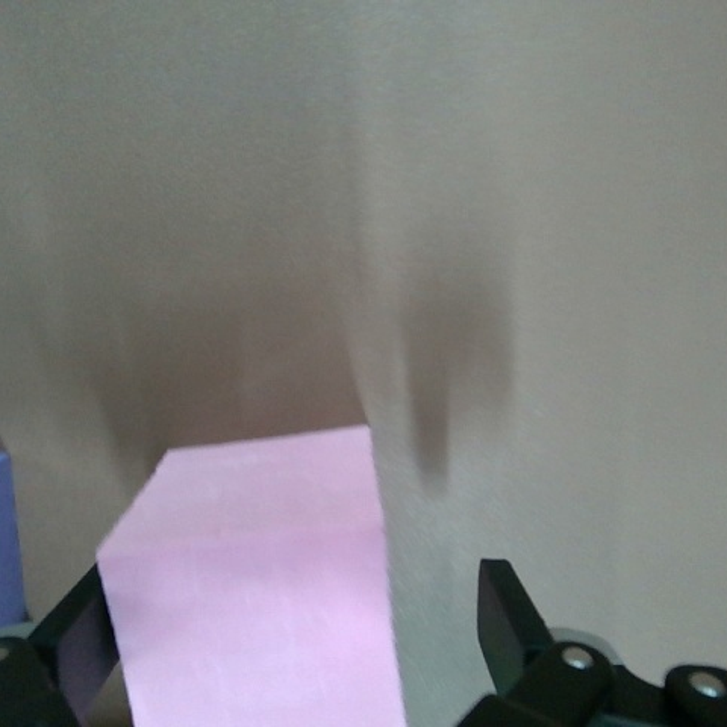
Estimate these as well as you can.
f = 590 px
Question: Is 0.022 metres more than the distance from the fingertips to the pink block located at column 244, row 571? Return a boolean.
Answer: false

